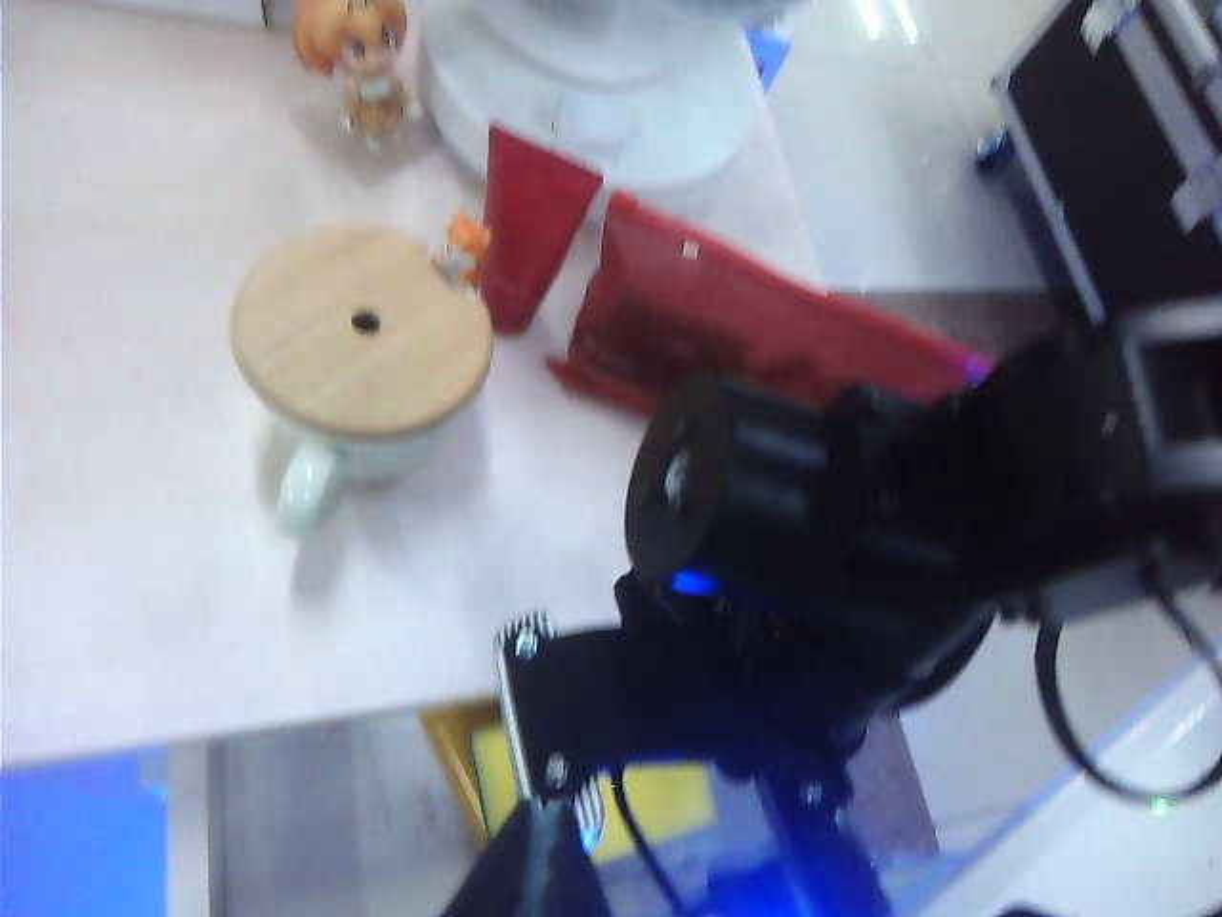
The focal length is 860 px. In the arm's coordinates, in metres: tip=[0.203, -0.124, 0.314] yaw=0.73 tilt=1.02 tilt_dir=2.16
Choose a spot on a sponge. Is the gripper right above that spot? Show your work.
Sponge: pixel (659, 805)
Where the gripper would land: (427, 899)
Gap right in the picture ≈ 0.102 m
Gap up in the picture ≈ 0.043 m
Picture right, in the arm's axes = (cos(yaw), sin(yaw)) = (cos(0.73), sin(0.73)) = (0.745, 0.667)
Picture up, in the arm's axes = (-sin(yaw), cos(yaw)) = (-0.667, 0.745)
Move = gap right × picture right + gap up × picture up = 0.102 × (0.745, 0.667) + 0.043 × (-0.667, 0.745) = (0.047, 0.100) m
New position = tip + move = (0.203, -0.124) + (0.047, 0.100) = (0.250, -0.024) m
Length of the move = √(0.047² + 0.100²) = 0.110 m
Lined up (within 0.02 m)? 0.110 ≥ 0.02, so no
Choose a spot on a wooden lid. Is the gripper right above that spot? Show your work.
Wooden lid: pixel (365, 365)
Where the gripper would land: (427, 899)
Gap right in the picture ≈ -0.054 m
Gap up in the picture ≈ 0.190 m
Picture right, in the arm's axes = (cos(yaw), sin(yaw)) = (cos(0.73), sin(0.73)) = (0.745, 0.667)
Picture up, in the arm's axes = (-sin(yaw), cos(yaw)) = (-0.667, 0.745)
Move = gap right × picture right + gap up × picture up = -0.054 × (0.745, 0.667) + 0.190 × (-0.667, 0.745) = (-0.167, 0.106) m
New position = tip + move = (0.203, -0.124) + (-0.167, 0.106) = (0.036, -0.018) m
Length of the move = √((-0.167)² + 0.106²) = 0.198 m
Lined up (within 0.02 m)? 0.198 ≥ 0.02, so no
